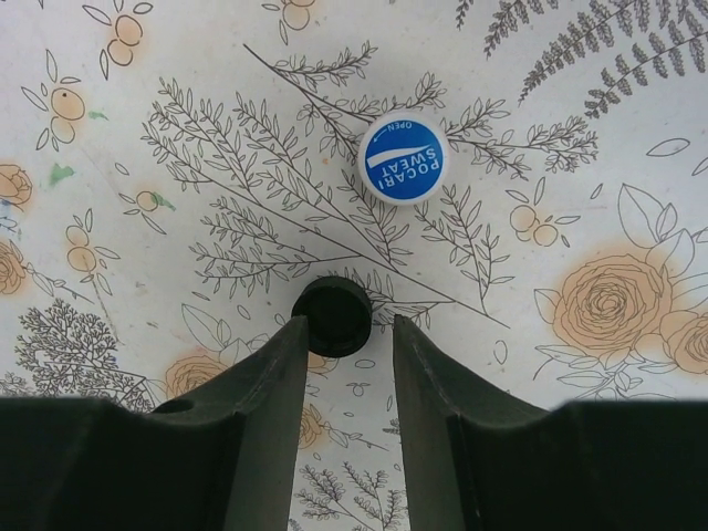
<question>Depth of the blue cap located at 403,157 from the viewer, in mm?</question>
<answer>136 mm.</answer>
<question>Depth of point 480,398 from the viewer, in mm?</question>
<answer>79 mm.</answer>
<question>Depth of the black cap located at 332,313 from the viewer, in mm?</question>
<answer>165 mm.</answer>
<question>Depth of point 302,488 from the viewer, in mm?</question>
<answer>211 mm.</answer>
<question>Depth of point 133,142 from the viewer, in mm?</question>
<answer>160 mm.</answer>
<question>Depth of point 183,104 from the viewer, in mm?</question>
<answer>153 mm.</answer>
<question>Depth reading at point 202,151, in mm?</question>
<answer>158 mm.</answer>
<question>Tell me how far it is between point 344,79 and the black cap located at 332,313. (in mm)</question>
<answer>83 mm.</answer>
